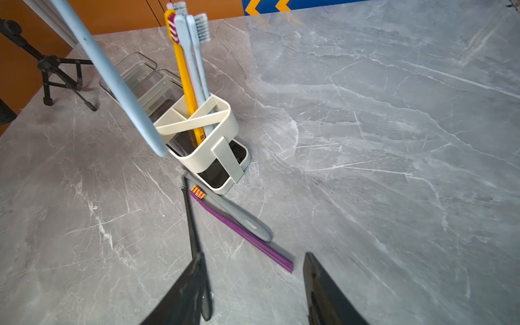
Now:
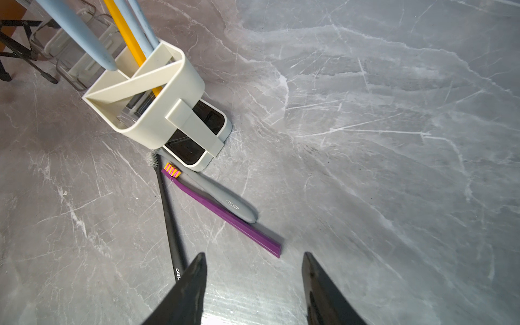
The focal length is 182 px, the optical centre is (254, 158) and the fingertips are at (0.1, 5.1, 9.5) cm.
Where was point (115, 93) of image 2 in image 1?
[173, 129]
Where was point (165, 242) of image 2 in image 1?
[188, 256]
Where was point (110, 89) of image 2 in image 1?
[170, 125]
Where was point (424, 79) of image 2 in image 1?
[405, 131]
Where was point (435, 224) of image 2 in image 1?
[421, 249]
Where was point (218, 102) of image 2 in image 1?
[239, 137]
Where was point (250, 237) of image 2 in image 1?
[266, 254]
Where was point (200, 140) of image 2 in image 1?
[228, 168]
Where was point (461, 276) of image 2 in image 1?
[444, 294]
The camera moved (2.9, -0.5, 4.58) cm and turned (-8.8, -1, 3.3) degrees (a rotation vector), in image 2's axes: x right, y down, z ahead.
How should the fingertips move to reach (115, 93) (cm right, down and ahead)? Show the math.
Same point in image 1: (173, 129)
Lens distortion: small
With the camera's turn undone = (173, 129) rotated by (8.8, 1, -3.3) degrees = (172, 105)
Disparity in x = 172 − 115 = 57 px
Pixels from centre = 172 − 254 = -82 px
Depth = (focal length × move right − pixels from centre × move ahead) / disparity = (182 × 2.9 − (-82) × 4.58) / 57 = (527.8 − (-375.56)) / 57 = 903.36 / 57 = 15.8 cm
Right of the camera ≈ -12.0 cm
Down from the camera ≈ -5.3 cm
From the fingertips = (right, down, depth) − fingertips = (-12.0, -5.3, 15.8) − (0.1, 5.1, 9.5) = (-12.1, -10.4, 6.3) cm
Between the fingers? no
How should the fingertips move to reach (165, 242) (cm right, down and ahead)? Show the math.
Same point in image 1: (188, 256)
Lens distortion: small
With the camera's turn undone = (188, 256) rotated by (8.8, 1, -3.3) degrees = (200, 225)
Disparity in x = 200 − 165 = 35 px
Pixels from centre = 200 − 254 = -54 px
Depth = (focal length × move right − pixels from centre × move ahead) / disparity = (182 × 2.9 − (-54) × 4.58) / 35 = (527.8 − (-247.32)) / 35 = 775.12 / 35 = 22.1 cm
Right of the camera ≈ -10.8 cm
Down from the camera ≈ 9.5 cm
From the fingertips = (right, down, depth) − fingertips = (-10.8, 9.5, 22.1) − (0.1, 5.1, 9.5) = (-10.9, 4.4, 12.6) cm
Between the fingers? no
